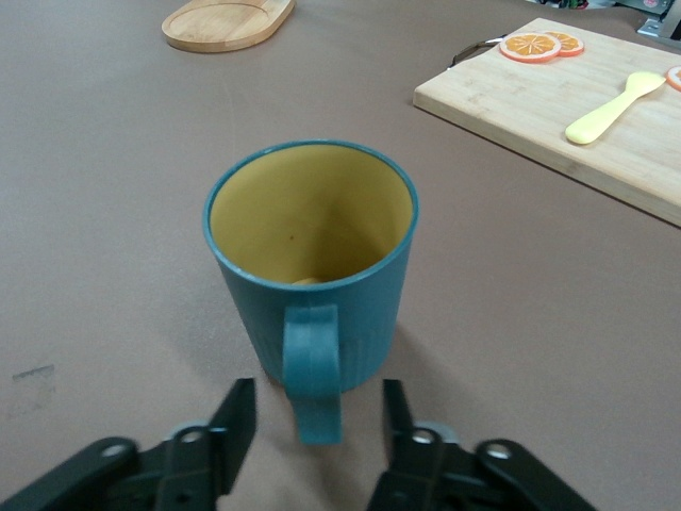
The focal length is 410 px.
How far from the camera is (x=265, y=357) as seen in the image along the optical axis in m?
0.188

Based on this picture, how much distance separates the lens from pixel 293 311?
0.445 ft

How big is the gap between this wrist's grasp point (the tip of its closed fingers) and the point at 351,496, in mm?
45

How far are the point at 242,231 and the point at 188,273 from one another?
0.092m

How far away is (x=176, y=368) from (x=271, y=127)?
0.231m

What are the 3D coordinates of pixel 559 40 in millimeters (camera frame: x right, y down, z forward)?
(219, -223, 416)

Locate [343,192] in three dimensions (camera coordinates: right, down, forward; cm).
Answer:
(0.0, -3.2, 19.6)

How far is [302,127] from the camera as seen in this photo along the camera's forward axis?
0.365m

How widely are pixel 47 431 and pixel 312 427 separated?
138 mm

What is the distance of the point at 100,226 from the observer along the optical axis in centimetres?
28.7

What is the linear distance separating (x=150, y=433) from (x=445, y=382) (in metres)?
0.146

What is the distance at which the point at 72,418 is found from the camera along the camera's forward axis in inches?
7.88

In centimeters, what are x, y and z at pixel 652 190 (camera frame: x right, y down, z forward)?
(21.3, -4.8, 28.2)

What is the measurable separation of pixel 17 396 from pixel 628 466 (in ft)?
0.970

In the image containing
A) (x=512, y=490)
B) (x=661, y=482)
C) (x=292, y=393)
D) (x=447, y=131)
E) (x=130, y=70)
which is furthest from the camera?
(x=130, y=70)

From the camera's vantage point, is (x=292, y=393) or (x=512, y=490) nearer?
(x=512, y=490)

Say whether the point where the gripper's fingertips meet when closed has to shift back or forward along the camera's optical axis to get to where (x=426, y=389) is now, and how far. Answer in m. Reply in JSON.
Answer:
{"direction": "forward", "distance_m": 0.044}

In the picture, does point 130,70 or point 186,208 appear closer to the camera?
point 186,208

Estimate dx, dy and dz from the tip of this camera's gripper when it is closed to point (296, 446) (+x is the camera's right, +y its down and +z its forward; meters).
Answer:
(-0.012, 0.025, 0.027)

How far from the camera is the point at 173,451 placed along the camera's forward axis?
4.27 inches

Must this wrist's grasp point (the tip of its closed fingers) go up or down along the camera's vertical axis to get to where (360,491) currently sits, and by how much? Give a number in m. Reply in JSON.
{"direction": "down", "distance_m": 0.039}

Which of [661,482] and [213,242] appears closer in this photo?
[213,242]

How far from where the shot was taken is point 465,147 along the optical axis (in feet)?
1.125

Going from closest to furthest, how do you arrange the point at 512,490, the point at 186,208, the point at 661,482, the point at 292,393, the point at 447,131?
the point at 512,490
the point at 292,393
the point at 661,482
the point at 186,208
the point at 447,131

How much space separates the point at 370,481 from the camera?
0.181 m

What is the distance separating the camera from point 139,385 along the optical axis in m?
0.211

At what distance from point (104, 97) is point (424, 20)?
15.13 inches
